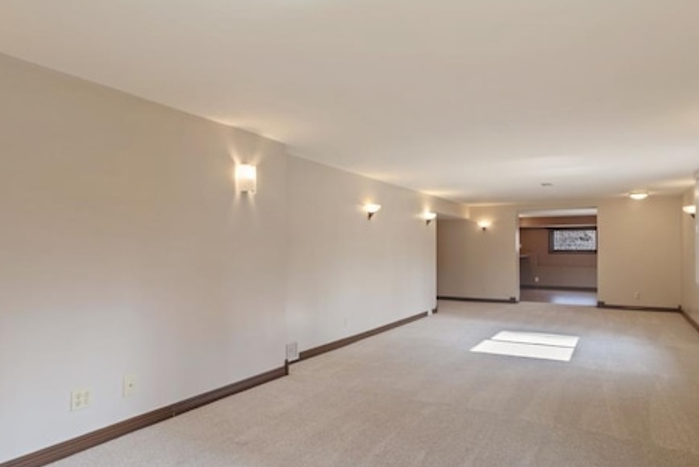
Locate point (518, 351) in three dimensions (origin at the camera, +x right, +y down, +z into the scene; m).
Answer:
(2.01, 1.40, 5.51)

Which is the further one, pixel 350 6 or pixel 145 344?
pixel 145 344

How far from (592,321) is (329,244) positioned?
15.9ft

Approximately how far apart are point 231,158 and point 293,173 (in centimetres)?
118

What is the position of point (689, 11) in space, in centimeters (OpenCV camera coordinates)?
(148, -97, 203)

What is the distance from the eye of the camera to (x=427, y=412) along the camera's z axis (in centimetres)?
351

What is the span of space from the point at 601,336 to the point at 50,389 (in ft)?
21.0

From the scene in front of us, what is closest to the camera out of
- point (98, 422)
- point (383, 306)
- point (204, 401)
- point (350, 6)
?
point (350, 6)

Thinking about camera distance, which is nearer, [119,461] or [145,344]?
[119,461]

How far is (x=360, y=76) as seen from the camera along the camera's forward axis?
2845mm

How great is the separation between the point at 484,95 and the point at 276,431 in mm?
2661

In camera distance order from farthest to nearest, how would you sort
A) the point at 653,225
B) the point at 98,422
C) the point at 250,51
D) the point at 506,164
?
the point at 653,225
the point at 506,164
the point at 98,422
the point at 250,51

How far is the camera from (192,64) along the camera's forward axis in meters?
2.68

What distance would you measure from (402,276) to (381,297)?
2.67ft

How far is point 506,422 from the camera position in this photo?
329 cm

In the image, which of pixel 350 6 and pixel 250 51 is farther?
pixel 250 51

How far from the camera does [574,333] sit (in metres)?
6.65

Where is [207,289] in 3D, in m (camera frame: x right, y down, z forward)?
(-1.14, 0.45, 3.75)

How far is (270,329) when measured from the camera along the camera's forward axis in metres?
4.40

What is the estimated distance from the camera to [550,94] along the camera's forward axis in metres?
3.12

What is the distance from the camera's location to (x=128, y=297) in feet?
10.4

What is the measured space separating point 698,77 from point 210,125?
337 cm

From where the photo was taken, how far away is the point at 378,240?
6808mm
